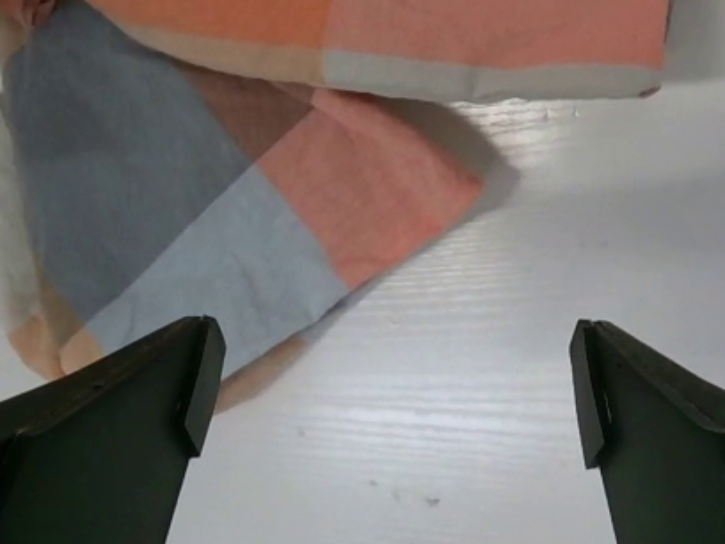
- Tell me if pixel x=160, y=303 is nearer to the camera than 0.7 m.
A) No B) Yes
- B)
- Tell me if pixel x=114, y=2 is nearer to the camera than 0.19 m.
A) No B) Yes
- A)
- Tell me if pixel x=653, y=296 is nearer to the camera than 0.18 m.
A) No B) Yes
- A)
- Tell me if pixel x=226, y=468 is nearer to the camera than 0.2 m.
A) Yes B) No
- B)
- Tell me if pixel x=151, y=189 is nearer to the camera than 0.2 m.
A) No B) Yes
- A)
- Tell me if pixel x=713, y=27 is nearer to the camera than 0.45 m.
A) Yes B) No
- A)
